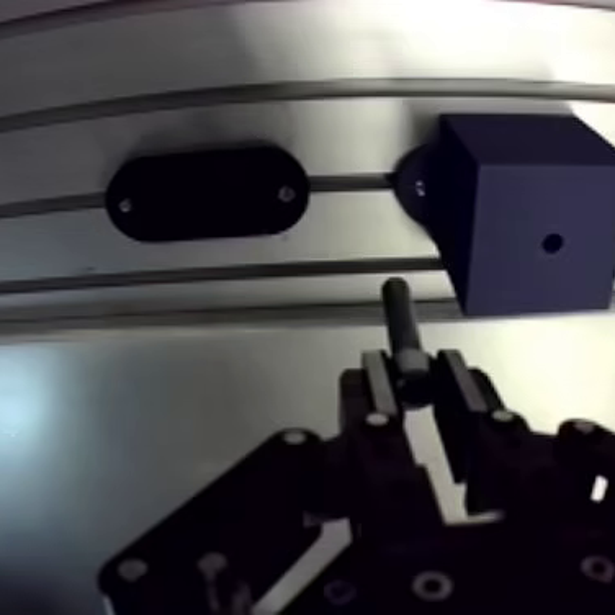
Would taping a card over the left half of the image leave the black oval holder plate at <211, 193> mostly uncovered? no
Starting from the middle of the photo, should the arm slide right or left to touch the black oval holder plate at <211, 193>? left
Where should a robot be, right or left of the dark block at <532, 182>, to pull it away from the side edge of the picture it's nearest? left
